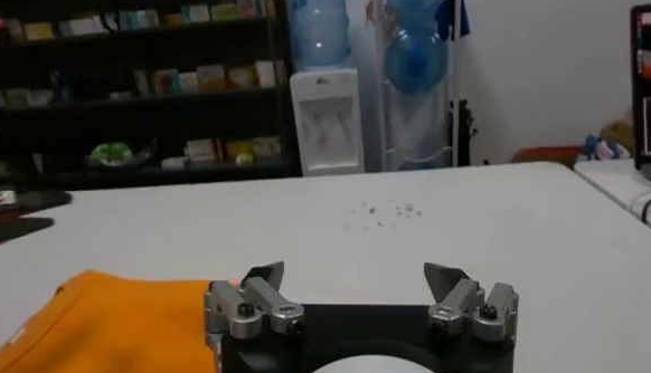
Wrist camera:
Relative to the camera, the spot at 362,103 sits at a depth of 196.5 cm.
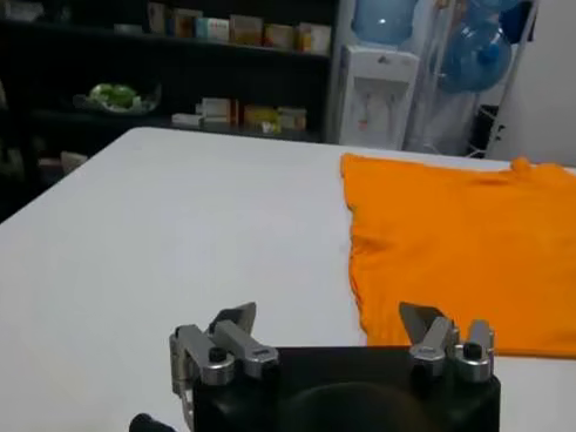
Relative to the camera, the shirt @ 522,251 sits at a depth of 45.3 cm.
